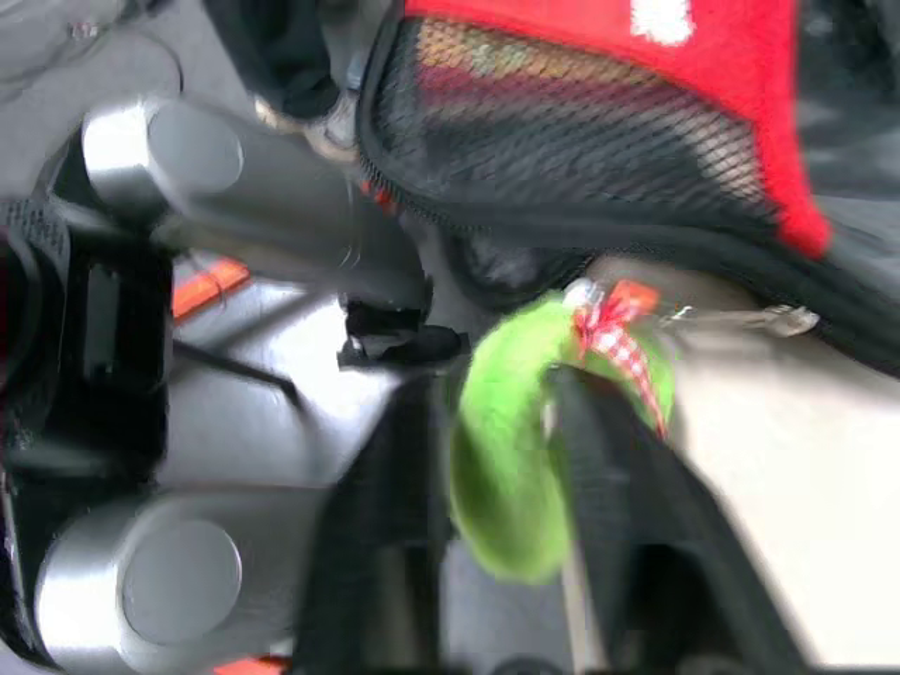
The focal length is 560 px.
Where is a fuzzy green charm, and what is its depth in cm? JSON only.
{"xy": [504, 477], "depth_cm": 9.8}
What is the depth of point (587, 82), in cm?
17.1
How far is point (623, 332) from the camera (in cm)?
11.6
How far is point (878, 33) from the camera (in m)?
0.189
